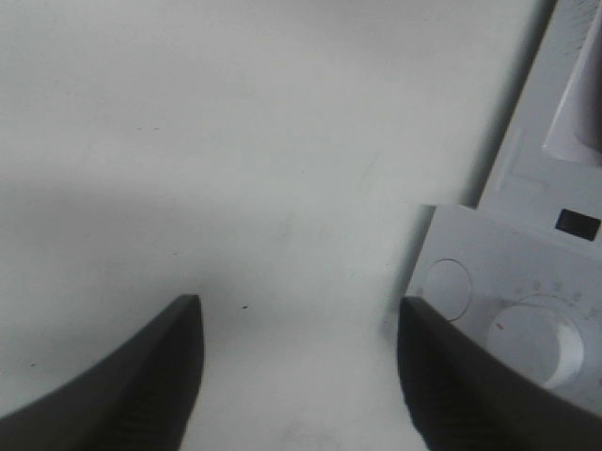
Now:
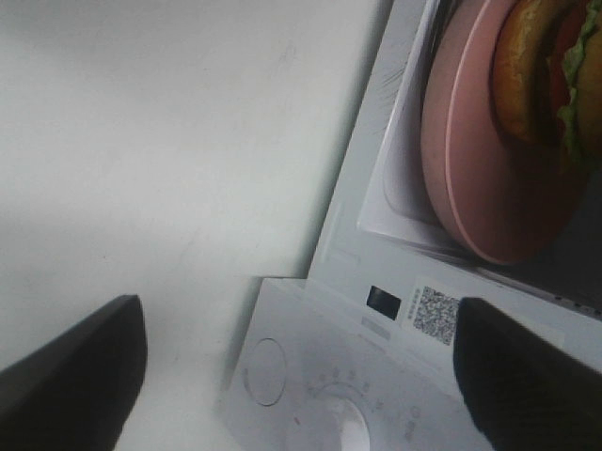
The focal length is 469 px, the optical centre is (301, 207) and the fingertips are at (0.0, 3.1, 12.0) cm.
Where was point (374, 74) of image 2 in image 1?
out of view
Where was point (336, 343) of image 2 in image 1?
[534, 259]
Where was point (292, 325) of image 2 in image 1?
[476, 245]
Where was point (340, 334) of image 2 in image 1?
[542, 250]
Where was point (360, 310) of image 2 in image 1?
[551, 232]
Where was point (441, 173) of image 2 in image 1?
out of view
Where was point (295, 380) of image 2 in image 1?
[484, 294]
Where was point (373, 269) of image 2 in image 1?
[565, 193]
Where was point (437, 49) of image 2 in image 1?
out of view
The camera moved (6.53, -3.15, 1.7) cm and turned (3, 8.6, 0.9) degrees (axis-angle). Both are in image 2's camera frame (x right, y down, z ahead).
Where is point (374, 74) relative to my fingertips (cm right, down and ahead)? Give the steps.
Same point in image 1: out of view, so can't triangulate
Depth ≈ 29.1 cm
Right of the camera = (x - centre x) × depth / focal length = (374 - 301) × 29.1 / 469 = 4.5 cm
Down from the camera = (y - centre y) × depth / focal length = (74 - 207) × 29.1 / 469 = -8.3 cm
From the fingertips = (right, down, depth) - fingertips = (4.5, -8.3, 29.1) - (0.0, 3.1, 12.0) = (4.5, -11.4, 17.1) cm
Between the fingers? no
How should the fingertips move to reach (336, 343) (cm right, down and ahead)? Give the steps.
Same point in image 1: (534, 259)
Lens distortion: small
Corrected for the turn = (534, 259) rotated by (-3, -8.6, -0.9) degrees = (454, 277)
Disparity in x = 454 - 336 = 118 px
Pixels from centre = 454 - 301 = 153 px
Depth = (focal length × move right - pixels from centre × move ahead) / disparity = (469 × 6.53 - 153 × 1.7) / 118 = (3062.57 - 260.1) / 118 = 2802.47 / 118 = 23.7 cm
Right of the camera = (x - centre x) × depth / focal length = (336 - 301) × 23.7 / 469 = 1.8 cm
Down from the camera = (y - centre y) × depth / focal length = (343 - 207) × 23.7 / 469 = 6.9 cm
From the fingertips = (right, down, depth) - fingertips = (1.8, 6.9, 23.7) - (0.0, 3.1, 12.0) = (1.8, 3.8, 11.7) cm
Between the fingers? no
